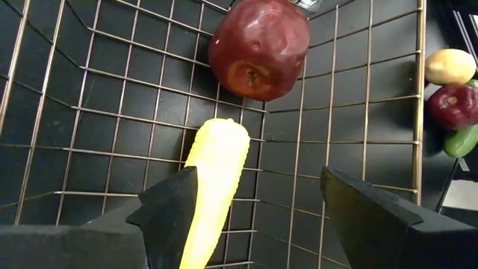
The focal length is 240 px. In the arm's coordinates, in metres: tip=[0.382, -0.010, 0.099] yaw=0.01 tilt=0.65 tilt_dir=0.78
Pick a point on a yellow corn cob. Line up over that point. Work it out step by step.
Yellow corn cob: at (216, 161)
Going straight down, the gripper lands at: (217, 172)
Error right in the image ≈ 0.000 m
Error up in the image ≈ 0.007 m
Image right, in the arm's axes = (cos(yaw), sin(yaw)) = (cos(0.01), sin(0.01)) = (1.000, 0.010)
Image up, in the arm's axes = (-sin(yaw), cos(yaw)) = (-0.010, 1.000)
Move = error right × image right + error up × image up = 0.000 × (1.000, 0.010) + 0.007 × (-0.010, 1.000) = (0.000, 0.007) m
Target = tip + move = (0.382, -0.010) + (0.000, 0.007) = (0.382, -0.003) m
Distance to move = √(0.000² + 0.007²) = 0.007 m
Lined up to begin with (within 0.02 m)? 0.007 < 0.02, so yes
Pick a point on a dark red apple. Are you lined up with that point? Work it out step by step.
Dark red apple: at (260, 45)
Going straight down, the gripper lands at: (217, 172)
Error right in the image ≈ 0.021 m
Error up in the image ≈ 0.081 m
Image right, in the arm's axes = (cos(yaw), sin(yaw)) = (cos(0.01), sin(0.01)) = (1.000, 0.010)
Image up, in the arm's axes = (-sin(yaw), cos(yaw)) = (-0.010, 1.000)
Move = error right × image right + error up × image up = 0.021 × (1.000, 0.010) + 0.081 × (-0.010, 1.000) = (0.020, 0.081) m
Target = tip + move = (0.382, -0.010) + (0.020, 0.081) = (0.402, 0.071) m
Distance to move = √(0.020² + 0.081²) = 0.083 m
Lined up (within 0.02 m)? 0.083 ≥ 0.02, so no
